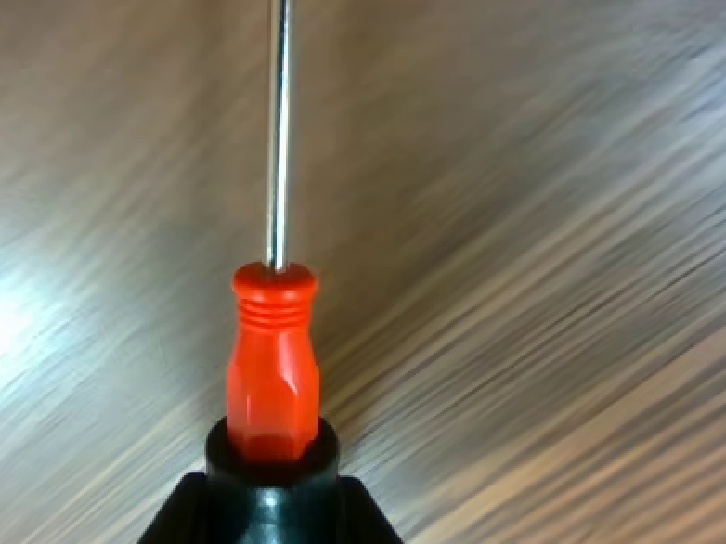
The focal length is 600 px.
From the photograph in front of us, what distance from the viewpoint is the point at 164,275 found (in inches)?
3.50

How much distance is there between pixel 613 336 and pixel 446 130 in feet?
0.137

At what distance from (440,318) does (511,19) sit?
0.042 meters

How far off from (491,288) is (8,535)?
10.3cm

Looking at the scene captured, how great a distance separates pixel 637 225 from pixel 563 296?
1.4cm

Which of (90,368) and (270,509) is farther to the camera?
(90,368)

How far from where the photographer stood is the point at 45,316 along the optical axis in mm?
90

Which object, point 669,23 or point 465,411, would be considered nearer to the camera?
point 669,23

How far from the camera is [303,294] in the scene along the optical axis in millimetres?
72

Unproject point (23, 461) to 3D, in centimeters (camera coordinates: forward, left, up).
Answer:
(10.2, 6.2, -3.5)

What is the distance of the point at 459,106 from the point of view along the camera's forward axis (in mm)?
82

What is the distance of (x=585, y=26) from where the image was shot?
7.9cm

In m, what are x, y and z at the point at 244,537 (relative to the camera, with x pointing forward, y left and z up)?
(0.073, 0.015, -0.033)

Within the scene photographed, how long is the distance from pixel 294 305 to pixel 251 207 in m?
0.021

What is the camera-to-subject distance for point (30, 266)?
0.086 meters

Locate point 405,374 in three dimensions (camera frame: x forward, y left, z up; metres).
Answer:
(0.098, -0.006, -0.016)

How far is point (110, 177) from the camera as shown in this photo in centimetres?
8.2

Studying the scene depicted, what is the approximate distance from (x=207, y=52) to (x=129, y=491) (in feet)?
0.258

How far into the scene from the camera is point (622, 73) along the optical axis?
0.082 meters

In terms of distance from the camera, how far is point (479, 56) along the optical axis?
79 mm
